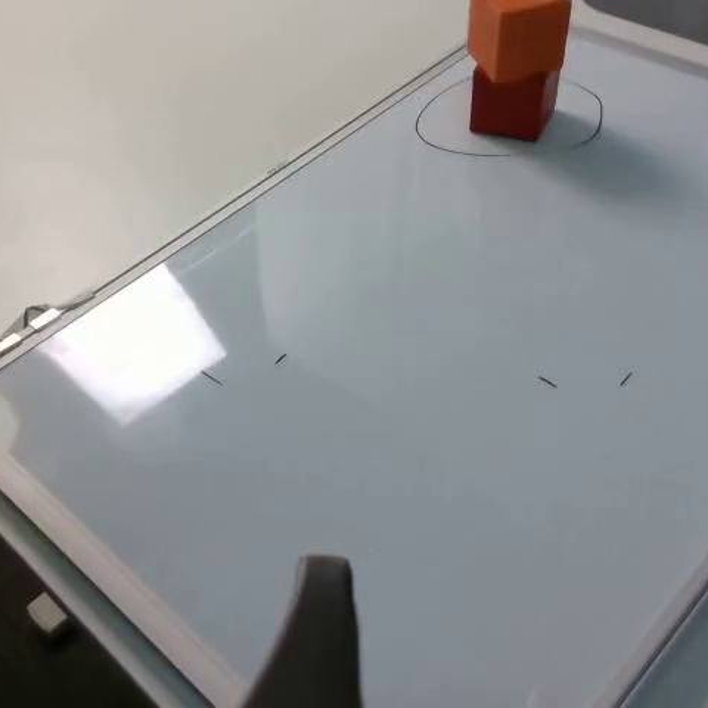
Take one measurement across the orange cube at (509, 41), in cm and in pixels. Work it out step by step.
Actual size ≈ 6.5 cm
Opposite edges: (468, 41), (565, 41)
Size in pixels = 565 - 468 = 97 px
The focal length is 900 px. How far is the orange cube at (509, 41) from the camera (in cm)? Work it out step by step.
Depth = focal length × actual size / size in pixels = 900 × 6.5 / 97 = 60.3 cm
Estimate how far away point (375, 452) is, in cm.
47.7
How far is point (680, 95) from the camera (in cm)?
67.7
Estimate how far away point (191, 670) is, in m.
0.403
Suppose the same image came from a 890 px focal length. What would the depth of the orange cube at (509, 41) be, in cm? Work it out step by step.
Depth = focal length × actual size / size in pixels = 890 × 6.5 / 97 = 59.6 cm
